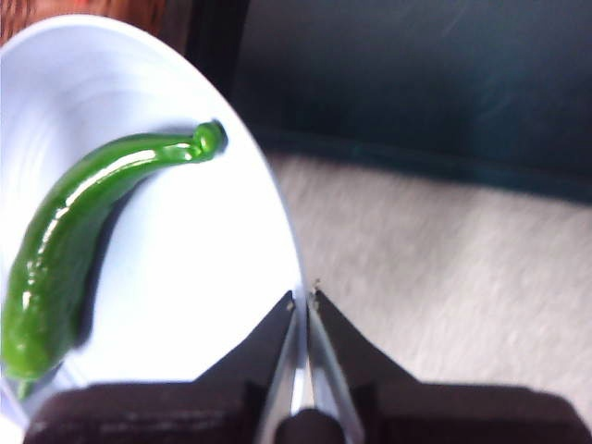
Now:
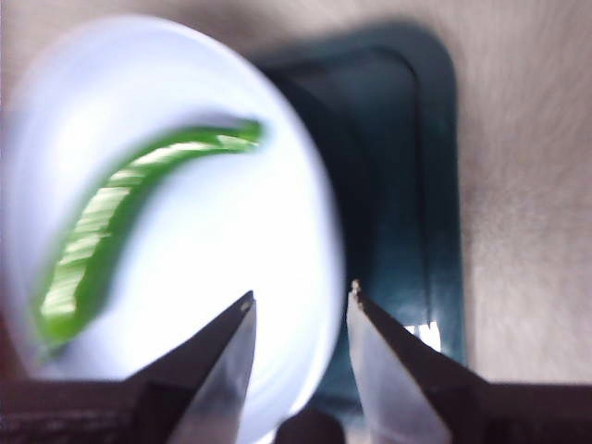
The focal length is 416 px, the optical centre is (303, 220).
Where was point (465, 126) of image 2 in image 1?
out of view
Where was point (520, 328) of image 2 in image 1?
out of view
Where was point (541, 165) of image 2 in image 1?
out of view
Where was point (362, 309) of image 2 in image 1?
on the gripper
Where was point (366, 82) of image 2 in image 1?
out of view
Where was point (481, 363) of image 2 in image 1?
out of view
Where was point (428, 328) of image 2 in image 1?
out of view
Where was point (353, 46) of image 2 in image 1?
out of view
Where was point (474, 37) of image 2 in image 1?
out of view
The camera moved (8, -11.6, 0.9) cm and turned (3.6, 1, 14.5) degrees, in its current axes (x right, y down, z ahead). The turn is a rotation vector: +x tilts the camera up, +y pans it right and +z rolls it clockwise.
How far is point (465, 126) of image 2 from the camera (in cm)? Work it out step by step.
Same point in image 1: out of view, so can't triangulate
Depth: about 15.3 cm
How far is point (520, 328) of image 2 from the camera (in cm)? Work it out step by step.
Same point in image 1: out of view, so can't triangulate
Depth: about 15.3 cm
